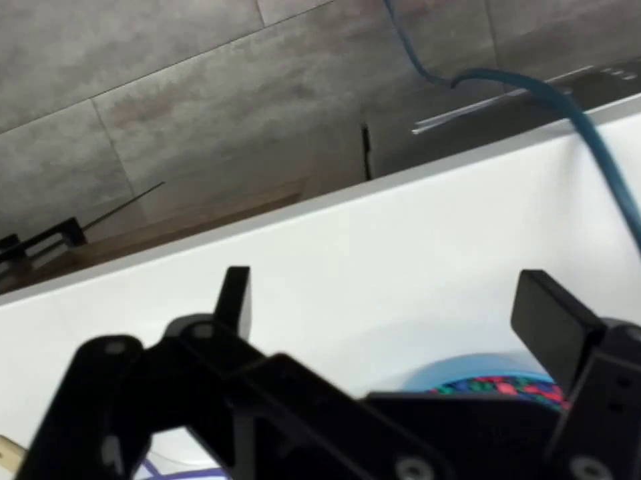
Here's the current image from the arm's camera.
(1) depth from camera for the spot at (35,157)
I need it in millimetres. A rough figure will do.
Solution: About 1214mm.
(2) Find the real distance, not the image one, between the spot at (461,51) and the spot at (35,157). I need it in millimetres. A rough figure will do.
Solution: I'd say 1059mm.
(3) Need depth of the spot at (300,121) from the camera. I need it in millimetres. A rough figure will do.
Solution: The depth is 1151mm.
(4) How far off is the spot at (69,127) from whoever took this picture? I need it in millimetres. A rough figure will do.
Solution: Somewhere near 1185mm.
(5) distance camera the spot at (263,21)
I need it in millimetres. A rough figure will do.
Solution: Approximately 1083mm.
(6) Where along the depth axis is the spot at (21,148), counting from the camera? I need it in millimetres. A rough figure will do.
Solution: That's 1208mm.
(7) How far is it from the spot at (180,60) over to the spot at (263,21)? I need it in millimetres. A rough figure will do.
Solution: Estimated: 212mm.
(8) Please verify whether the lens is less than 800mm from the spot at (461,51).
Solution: No.
